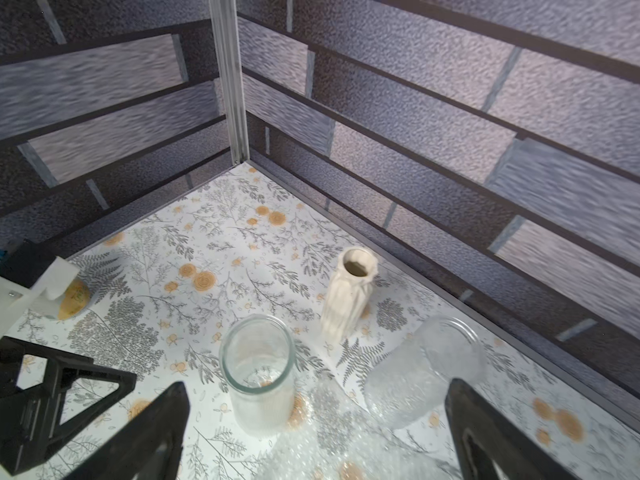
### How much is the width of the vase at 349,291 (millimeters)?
Around 54 mm, I'd say.

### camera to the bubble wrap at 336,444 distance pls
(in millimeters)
The camera is 371 mm from the bubble wrap at 336,444.

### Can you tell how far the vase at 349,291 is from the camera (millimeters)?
Approximately 343 mm.

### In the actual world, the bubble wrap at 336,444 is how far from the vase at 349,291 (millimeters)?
approx 204 mm

